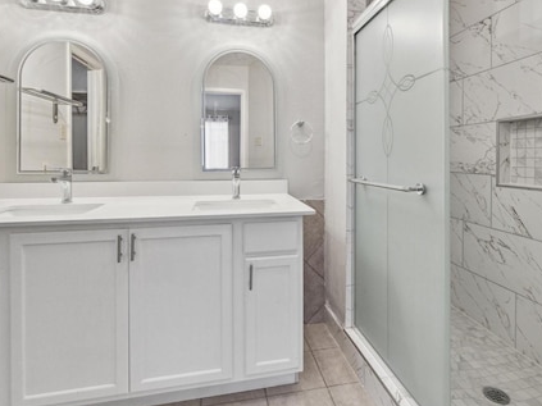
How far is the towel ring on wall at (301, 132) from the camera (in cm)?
225.0
